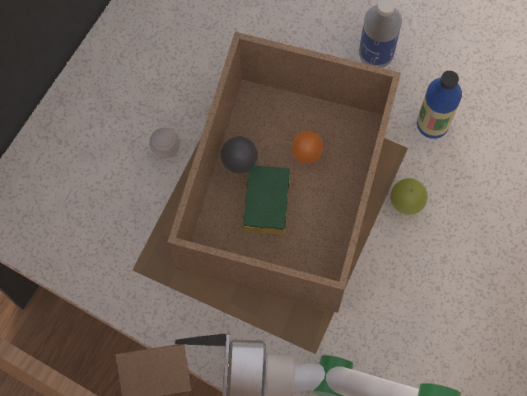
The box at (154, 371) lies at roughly 1.7 m from the camera.
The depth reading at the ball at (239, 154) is 1.8 m.
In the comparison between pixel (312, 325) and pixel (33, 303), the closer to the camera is pixel (312, 325).
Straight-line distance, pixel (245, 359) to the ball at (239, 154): 0.4 m.
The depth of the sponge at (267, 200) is 1.9 m.
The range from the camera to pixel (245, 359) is 1.7 m.
